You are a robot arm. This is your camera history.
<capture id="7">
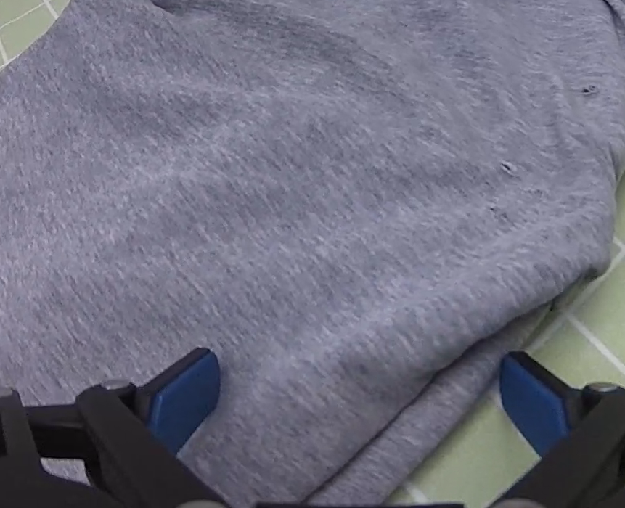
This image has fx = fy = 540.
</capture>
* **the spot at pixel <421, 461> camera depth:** 147 millimeters
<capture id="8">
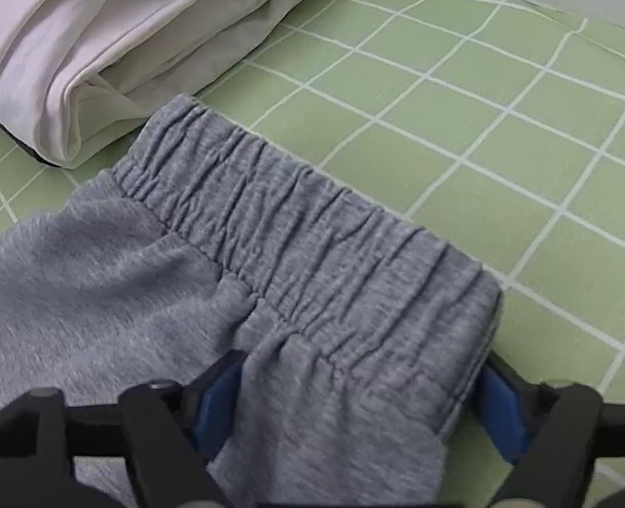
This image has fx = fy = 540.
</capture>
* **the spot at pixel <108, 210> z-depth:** 171 millimeters
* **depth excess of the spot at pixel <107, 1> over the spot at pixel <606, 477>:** 95 millimeters
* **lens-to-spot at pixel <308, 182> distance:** 158 millimeters
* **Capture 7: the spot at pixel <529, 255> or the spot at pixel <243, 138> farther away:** the spot at pixel <243, 138>
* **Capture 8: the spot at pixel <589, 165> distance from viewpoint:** 197 millimeters
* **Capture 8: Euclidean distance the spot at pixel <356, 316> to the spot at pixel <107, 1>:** 192 millimeters
